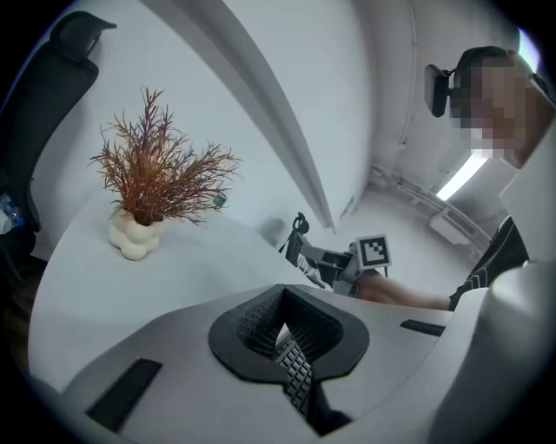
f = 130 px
**Please compute the straight-line distance between the surface at (170, 257) and the surface at (182, 259). Answer in inches.**
1.2 in

**Guess how far the surface at (208, 114) is from the lens. Answer in inches.**
18.3 in

**Work out how far the surface at (182, 259) is from the camera's viewpoint. Answer in inches.**
10.6 in

**Compare the depth of the surface at (197, 111) and the surface at (208, 130). Which is farther?**
the surface at (208, 130)

**How far away from the viewer does the surface at (170, 257) sit in inches?**
9.7 in

**For my depth test, please say which of the surface at (236, 212) and the surface at (254, 146) is the farther object.**
the surface at (236, 212)

**I need the actual distance from the surface at (208, 114) to the surface at (197, 111), not the on-screen one. Answer in inches.**
2.0 in

